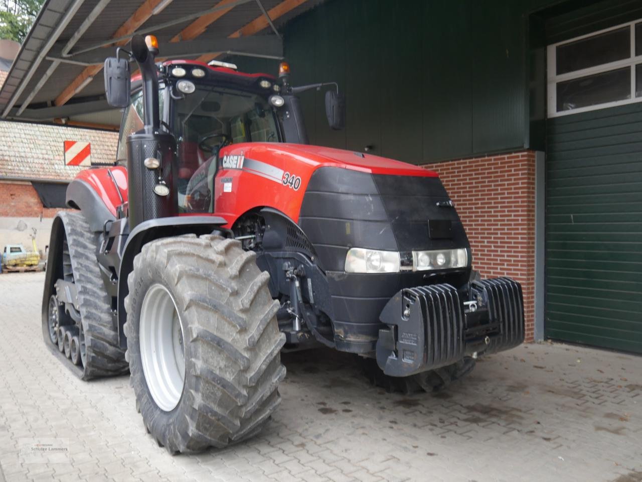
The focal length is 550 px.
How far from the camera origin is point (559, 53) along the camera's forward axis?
7164 millimetres

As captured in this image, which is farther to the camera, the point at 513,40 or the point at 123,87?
the point at 513,40

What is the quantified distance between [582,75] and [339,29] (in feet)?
14.9

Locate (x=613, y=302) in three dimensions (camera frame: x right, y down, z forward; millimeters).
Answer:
(3544, 739, 6703)

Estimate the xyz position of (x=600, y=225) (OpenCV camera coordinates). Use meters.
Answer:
(3.45, -0.19, 6.81)

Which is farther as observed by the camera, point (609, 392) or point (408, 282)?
point (609, 392)

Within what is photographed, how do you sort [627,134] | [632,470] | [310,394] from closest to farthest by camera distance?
[632,470] < [310,394] < [627,134]

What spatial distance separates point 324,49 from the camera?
1030cm

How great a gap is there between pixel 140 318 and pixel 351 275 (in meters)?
1.60

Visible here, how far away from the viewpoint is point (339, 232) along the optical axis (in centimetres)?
351

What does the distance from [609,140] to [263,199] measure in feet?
16.0

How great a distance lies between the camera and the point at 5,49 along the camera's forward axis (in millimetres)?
21891

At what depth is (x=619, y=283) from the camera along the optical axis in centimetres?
664

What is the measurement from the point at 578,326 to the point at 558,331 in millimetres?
284

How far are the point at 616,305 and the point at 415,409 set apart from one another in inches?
143

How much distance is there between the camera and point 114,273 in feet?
17.4

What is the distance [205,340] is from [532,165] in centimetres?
548

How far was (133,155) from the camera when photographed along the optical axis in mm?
4254

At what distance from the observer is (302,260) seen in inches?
150

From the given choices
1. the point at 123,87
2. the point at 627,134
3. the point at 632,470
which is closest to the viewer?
the point at 632,470

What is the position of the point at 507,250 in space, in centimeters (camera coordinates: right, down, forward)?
(247, 13, 732)

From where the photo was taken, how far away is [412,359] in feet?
10.7

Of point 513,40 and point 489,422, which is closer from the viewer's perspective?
point 489,422
